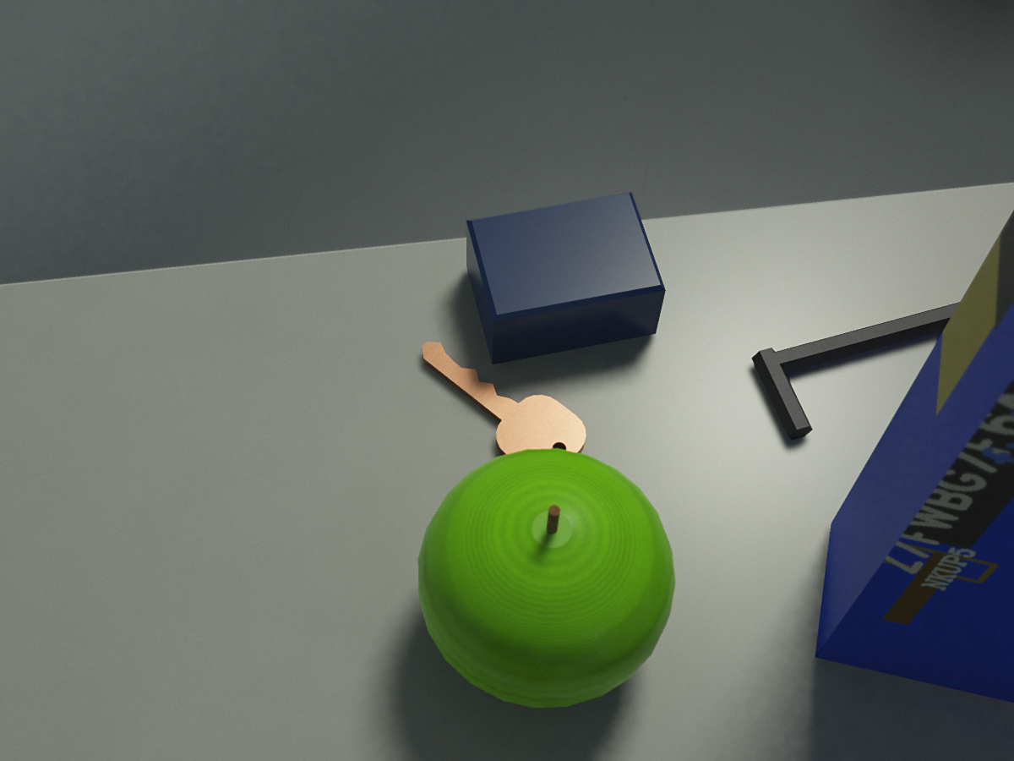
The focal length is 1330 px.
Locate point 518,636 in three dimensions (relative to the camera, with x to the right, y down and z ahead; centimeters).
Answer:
(0.2, 5.6, 28.9)

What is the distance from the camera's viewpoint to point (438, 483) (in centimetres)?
35.9

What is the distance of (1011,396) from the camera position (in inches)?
8.57

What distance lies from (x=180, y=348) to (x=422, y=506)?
85 mm

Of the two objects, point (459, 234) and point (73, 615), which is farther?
point (459, 234)

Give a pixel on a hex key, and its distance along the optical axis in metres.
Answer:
[834,350], 0.376 metres

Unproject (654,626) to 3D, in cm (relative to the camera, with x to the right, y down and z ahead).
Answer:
(3.3, 5.6, 30.0)

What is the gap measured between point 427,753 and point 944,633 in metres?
0.126

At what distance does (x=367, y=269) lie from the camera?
393 mm

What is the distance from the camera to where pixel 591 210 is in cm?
37.5

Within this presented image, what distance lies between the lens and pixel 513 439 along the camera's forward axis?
0.362 m

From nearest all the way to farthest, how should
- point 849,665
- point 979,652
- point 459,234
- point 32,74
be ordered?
point 979,652 → point 849,665 → point 459,234 → point 32,74

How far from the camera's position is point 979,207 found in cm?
41.0

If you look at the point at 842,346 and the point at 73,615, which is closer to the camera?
the point at 73,615

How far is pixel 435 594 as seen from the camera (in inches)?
11.82

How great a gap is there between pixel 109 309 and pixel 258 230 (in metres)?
0.872

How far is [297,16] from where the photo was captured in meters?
1.376

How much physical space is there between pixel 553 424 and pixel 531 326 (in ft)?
0.090
